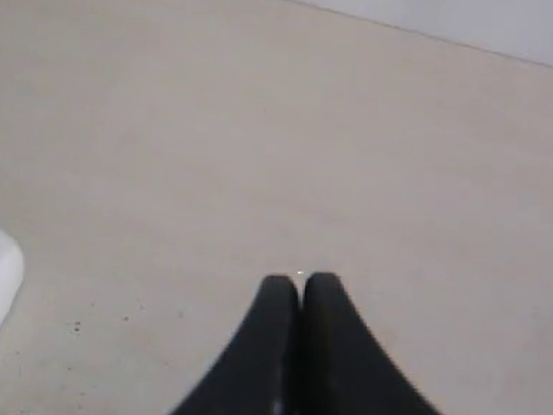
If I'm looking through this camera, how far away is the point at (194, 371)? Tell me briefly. 47.9 cm, roughly.
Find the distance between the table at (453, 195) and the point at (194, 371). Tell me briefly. roughly 25.4 cm
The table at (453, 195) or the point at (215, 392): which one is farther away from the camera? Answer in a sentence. The table at (453, 195) lies farther out.
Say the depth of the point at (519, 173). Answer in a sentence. The point at (519, 173) sits about 60.4 cm away.
